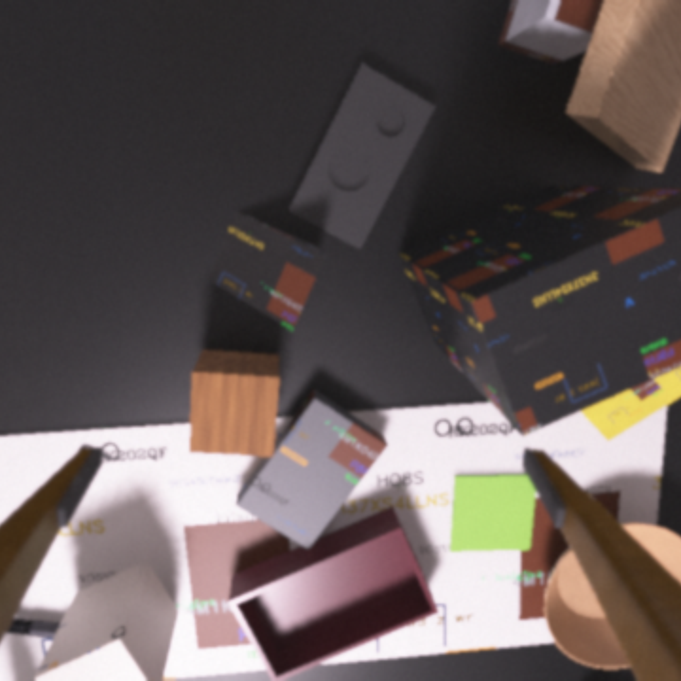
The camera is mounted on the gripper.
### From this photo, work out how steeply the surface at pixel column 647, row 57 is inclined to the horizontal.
44°

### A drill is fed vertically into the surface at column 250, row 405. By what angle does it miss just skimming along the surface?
90°

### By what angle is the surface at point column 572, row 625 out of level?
50°

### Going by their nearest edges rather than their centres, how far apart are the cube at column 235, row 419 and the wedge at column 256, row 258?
3.1 cm

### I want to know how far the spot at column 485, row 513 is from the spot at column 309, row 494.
14.4 cm

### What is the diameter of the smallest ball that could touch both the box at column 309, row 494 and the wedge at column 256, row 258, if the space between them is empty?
5.8 cm

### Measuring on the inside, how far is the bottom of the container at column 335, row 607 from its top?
3.0 cm

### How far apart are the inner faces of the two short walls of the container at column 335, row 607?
13.2 cm

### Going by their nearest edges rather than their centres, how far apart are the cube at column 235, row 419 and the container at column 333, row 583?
10.0 cm

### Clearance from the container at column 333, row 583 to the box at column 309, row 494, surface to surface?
0.5 cm

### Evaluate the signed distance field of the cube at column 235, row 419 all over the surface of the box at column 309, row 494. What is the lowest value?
0.7 cm

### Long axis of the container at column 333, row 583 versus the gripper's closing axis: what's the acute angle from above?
24°

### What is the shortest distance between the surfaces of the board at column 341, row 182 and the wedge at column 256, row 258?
1.3 cm

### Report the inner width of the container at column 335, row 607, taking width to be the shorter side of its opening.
7.3 cm

